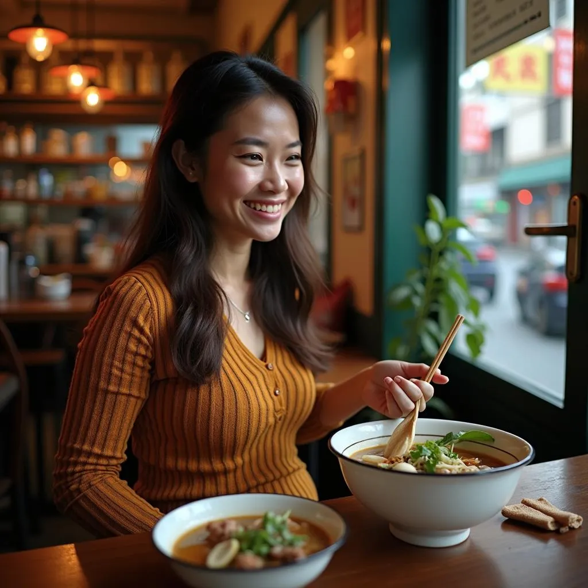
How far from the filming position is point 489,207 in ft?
8.93

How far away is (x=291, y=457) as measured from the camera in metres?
1.53

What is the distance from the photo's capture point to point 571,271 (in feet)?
5.76

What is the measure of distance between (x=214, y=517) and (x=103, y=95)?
5081 mm

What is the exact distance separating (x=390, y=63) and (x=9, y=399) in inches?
79.6

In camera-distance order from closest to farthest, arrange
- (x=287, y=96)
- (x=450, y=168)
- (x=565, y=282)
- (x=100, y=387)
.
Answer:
(x=100, y=387) → (x=287, y=96) → (x=565, y=282) → (x=450, y=168)

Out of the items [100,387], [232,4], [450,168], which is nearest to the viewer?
[100,387]

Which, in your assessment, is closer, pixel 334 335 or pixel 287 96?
pixel 287 96

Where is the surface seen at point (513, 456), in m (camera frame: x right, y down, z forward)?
(0.31, 0.23, 0.98)

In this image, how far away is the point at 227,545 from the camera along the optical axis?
0.76 metres

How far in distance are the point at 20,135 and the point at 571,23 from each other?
20.4ft

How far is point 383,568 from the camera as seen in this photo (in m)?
0.87

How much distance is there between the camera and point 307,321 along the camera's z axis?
172 centimetres

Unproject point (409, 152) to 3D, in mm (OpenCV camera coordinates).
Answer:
(470, -575, 2824)

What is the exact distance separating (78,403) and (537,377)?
5.02 feet

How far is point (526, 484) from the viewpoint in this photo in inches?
45.6

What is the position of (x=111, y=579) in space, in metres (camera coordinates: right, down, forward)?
(-0.23, 0.35, 0.86)

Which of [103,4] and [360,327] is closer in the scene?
[360,327]

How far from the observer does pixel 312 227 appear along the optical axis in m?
4.45

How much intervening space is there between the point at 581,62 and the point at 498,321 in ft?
4.25

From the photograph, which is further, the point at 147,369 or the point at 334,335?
the point at 334,335

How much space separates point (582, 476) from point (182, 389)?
2.42ft

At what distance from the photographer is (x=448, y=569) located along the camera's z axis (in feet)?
2.84
